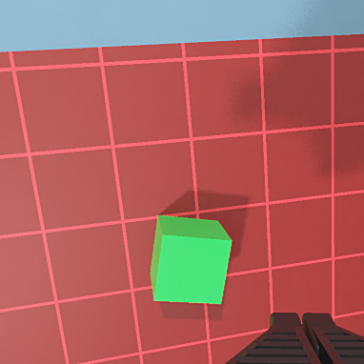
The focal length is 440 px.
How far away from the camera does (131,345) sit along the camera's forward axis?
210 millimetres

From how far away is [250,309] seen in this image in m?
0.214

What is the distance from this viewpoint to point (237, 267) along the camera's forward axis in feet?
0.683

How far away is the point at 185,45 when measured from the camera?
0.185 meters

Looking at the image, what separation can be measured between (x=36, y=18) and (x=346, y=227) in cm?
16.5

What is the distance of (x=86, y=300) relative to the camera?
0.202 m

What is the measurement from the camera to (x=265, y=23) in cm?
18.7

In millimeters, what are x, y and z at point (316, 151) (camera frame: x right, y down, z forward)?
(63, -15, 201)

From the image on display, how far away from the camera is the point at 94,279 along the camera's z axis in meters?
0.201

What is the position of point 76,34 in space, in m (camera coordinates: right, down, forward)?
(-0.041, -0.058, 0.180)

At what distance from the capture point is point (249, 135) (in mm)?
196

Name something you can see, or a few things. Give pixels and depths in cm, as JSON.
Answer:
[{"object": "cube", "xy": [189, 260], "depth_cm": 17.5}]
